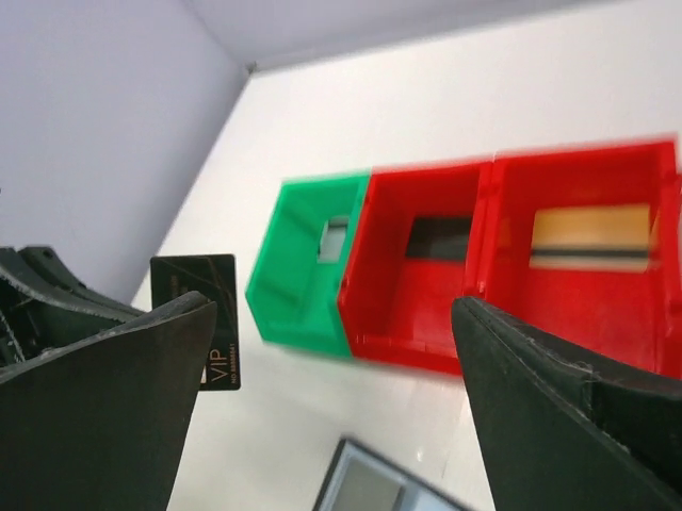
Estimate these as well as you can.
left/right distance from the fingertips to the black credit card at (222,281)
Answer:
left: 6.9cm
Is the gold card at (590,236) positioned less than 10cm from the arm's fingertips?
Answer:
no
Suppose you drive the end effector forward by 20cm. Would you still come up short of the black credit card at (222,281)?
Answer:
no
